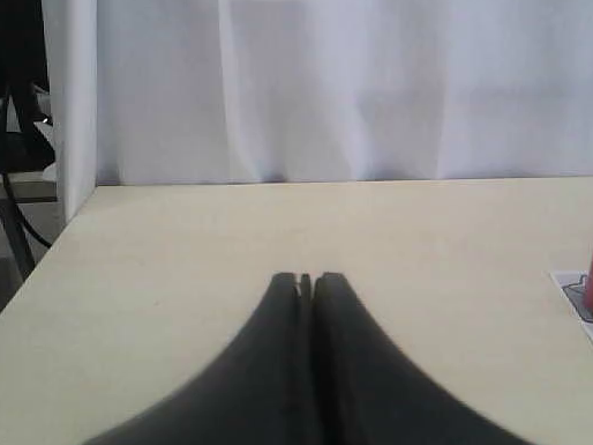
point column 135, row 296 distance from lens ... 0.507 m
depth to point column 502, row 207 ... 0.625 m
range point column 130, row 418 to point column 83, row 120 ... 0.360 m
